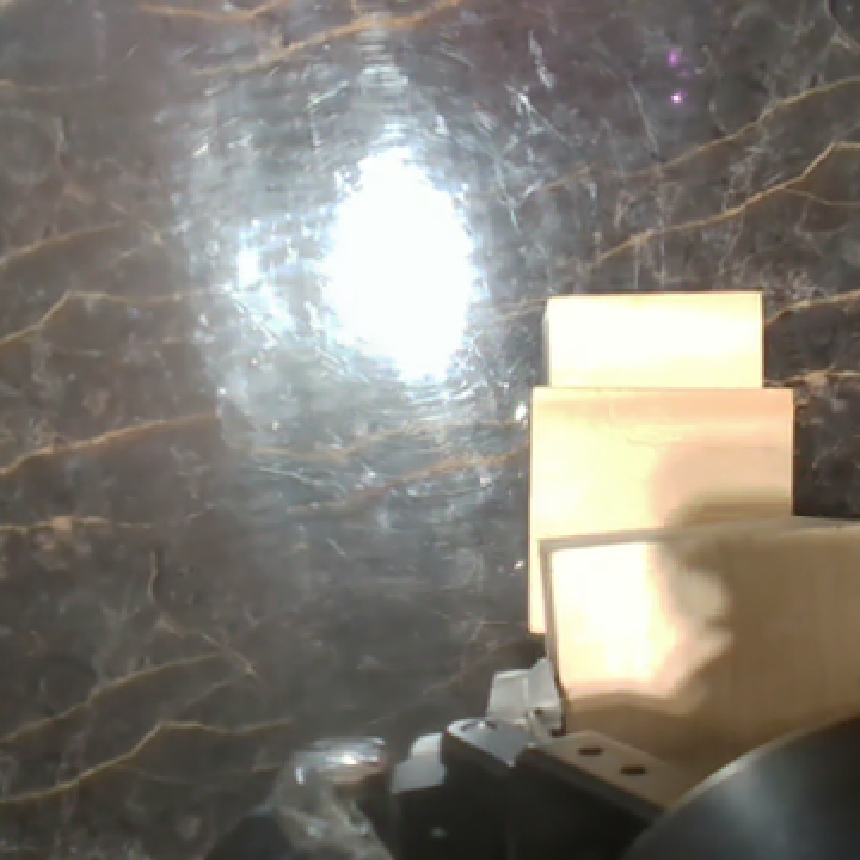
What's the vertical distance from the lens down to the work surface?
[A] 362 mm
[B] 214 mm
A
